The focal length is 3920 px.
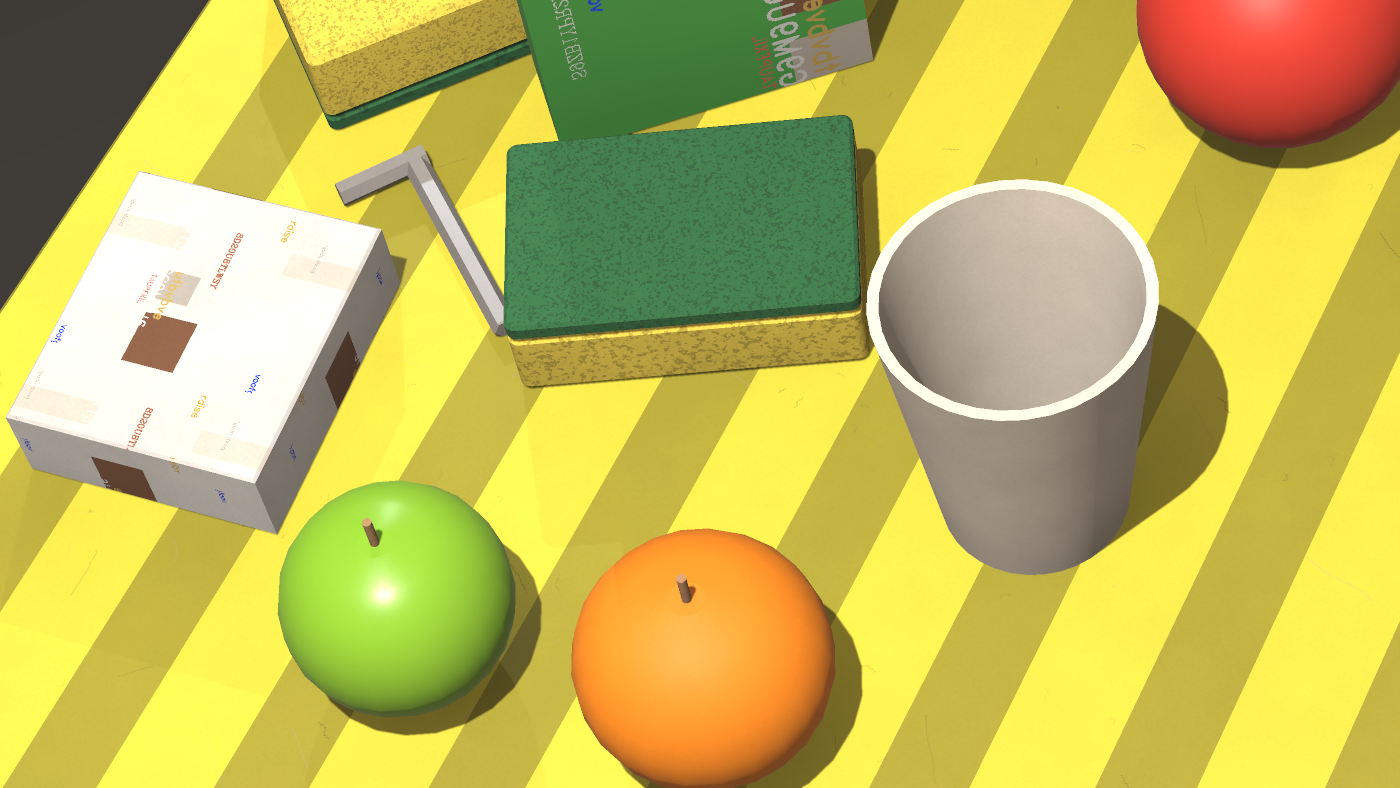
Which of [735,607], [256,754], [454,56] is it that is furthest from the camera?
[454,56]

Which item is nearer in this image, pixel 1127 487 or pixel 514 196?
pixel 1127 487

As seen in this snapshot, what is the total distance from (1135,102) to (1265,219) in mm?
55

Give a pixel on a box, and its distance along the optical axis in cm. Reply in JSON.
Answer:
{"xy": [205, 351], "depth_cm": 107.0}

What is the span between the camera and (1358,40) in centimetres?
104.3

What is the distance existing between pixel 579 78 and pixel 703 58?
0.036 metres

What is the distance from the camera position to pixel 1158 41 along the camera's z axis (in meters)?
1.062

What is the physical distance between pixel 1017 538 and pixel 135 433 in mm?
241

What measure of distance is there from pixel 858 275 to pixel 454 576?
0.471 feet

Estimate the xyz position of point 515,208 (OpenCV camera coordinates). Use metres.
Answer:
(-0.051, -0.051, 1.079)

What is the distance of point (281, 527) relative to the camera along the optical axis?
42.07 inches

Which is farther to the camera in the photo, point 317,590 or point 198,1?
point 198,1

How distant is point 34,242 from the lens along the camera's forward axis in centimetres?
201.4

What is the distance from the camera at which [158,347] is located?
1073 mm

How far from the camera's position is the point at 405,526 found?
39.24 inches

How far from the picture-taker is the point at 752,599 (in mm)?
968

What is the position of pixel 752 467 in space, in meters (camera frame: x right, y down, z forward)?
(0.014, 0.020, 1.059)

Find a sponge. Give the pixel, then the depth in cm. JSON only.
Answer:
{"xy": [685, 251], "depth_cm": 106.4}

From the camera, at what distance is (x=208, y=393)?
1062 mm
